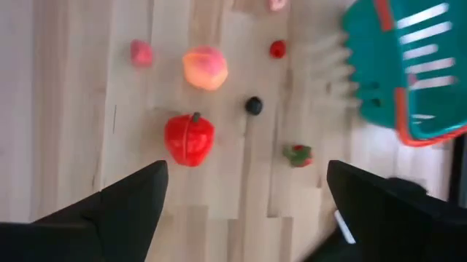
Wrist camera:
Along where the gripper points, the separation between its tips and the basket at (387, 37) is 202 mm.
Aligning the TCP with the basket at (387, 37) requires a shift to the right.
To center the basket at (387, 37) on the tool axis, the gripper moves 172 mm to the right and 61 mm up.
